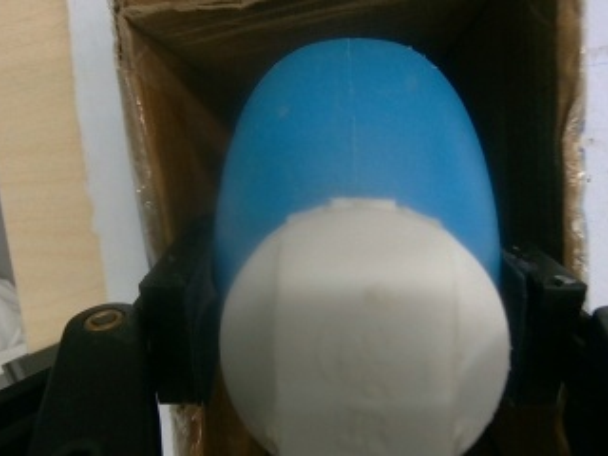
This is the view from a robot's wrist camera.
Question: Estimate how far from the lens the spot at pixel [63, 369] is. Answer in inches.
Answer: 2.4 in

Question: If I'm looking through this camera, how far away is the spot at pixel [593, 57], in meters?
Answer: 0.232 m

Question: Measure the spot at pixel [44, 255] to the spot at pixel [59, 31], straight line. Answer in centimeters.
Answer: 15.9 cm

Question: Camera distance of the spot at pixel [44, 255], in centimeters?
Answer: 30.2 cm

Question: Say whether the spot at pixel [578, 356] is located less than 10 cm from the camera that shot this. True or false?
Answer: true

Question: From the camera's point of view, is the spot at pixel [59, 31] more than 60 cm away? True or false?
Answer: false

